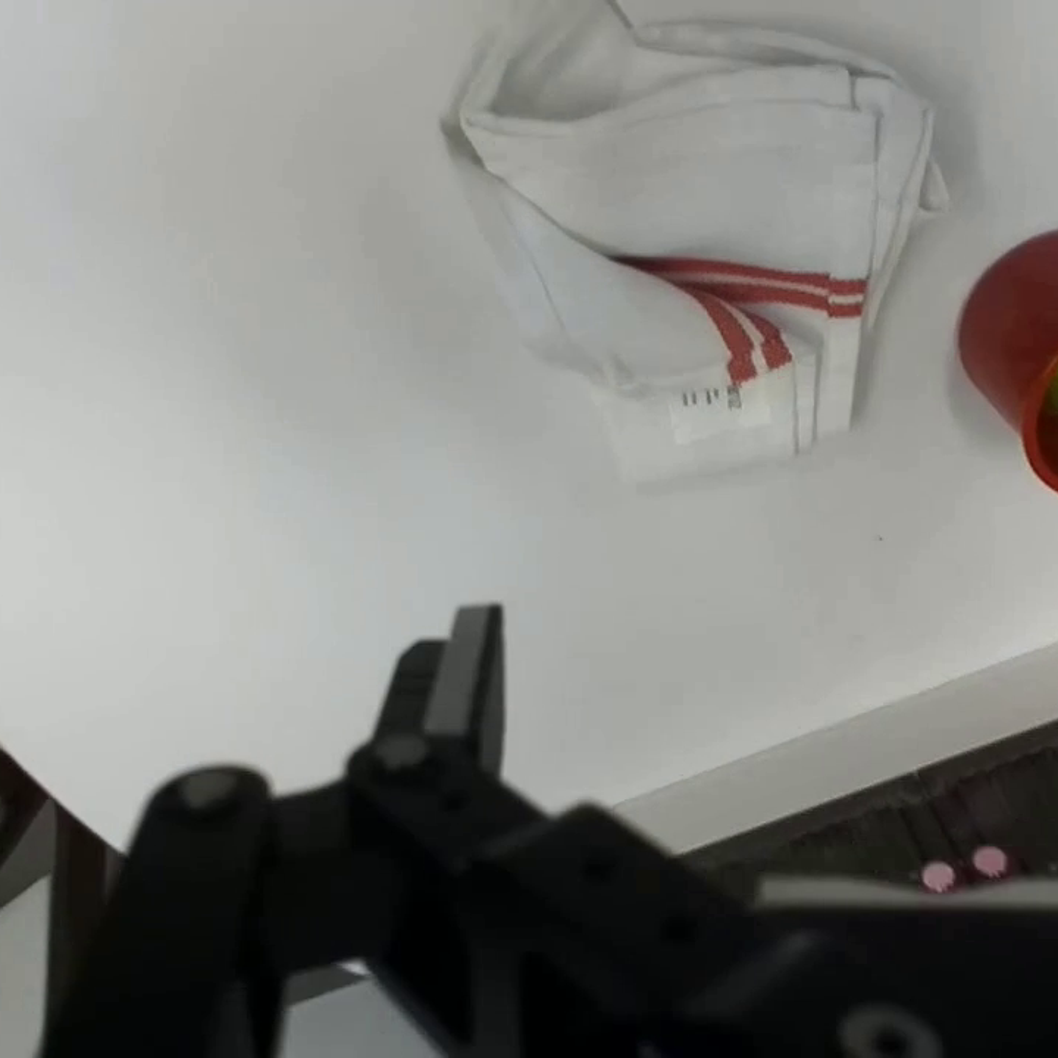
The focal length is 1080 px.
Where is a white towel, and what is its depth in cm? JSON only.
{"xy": [703, 178], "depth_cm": 36.5}
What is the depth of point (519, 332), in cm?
39.9
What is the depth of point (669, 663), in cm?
55.0
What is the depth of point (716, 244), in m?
0.383
